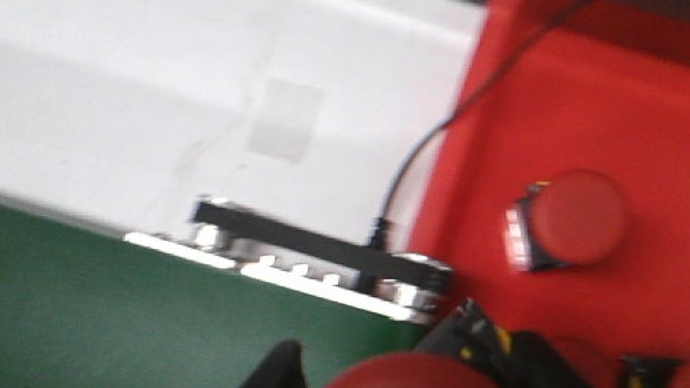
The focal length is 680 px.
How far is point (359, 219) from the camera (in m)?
0.340
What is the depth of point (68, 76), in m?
0.349
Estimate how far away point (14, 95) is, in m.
0.348
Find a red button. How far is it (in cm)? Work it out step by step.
Position in the image: (577, 213)
Edge pixels: (546, 251), (615, 182)
Size in the image = √((615 - 546)² + (251 - 182)²) = 98 px
Real size ≈ 3.8 cm
Depth = focal length × real size / size in the image = 680 × 3.8 / 98 = 26.4 cm
